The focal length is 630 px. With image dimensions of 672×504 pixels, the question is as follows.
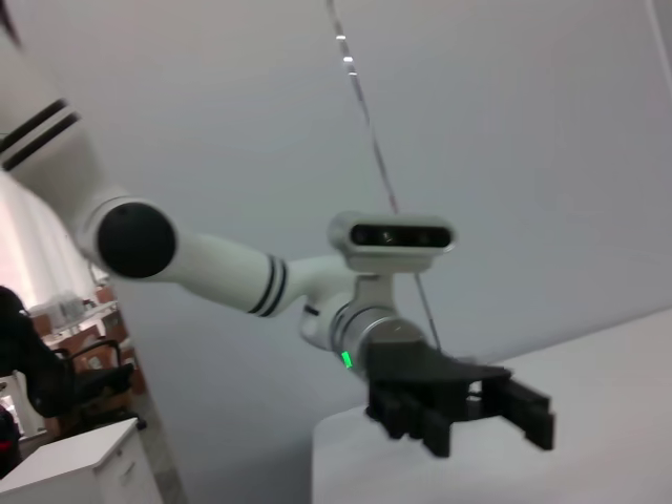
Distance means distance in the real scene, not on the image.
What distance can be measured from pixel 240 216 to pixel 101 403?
3.54 metres

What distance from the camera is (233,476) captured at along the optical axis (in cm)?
90.3

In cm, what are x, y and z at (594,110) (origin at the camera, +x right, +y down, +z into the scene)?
(33.8, -19.2, 86.2)

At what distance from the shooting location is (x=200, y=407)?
891 mm

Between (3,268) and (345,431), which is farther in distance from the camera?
(3,268)

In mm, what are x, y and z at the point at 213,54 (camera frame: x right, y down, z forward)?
(-170, -262, 840)

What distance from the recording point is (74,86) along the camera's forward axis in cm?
83.7

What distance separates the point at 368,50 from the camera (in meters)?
0.85

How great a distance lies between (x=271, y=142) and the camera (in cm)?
85.7

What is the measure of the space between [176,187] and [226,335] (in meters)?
0.21

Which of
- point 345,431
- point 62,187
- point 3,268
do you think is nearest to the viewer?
point 62,187

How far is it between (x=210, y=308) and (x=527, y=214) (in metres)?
0.46

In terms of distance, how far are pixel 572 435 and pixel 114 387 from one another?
383.1cm

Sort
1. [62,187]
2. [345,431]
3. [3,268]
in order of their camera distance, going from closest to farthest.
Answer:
[62,187]
[345,431]
[3,268]

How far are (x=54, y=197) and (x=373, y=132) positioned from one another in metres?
0.48

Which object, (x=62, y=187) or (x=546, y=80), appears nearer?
(x=62, y=187)

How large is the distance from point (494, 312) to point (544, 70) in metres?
0.33

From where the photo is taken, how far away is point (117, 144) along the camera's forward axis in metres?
0.85

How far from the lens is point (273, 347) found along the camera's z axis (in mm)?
887

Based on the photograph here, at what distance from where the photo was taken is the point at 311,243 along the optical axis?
874 millimetres

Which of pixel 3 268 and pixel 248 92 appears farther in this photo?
pixel 3 268

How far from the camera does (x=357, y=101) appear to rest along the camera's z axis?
33.63 inches

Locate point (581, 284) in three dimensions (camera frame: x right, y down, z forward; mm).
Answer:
(332, 43, 893)
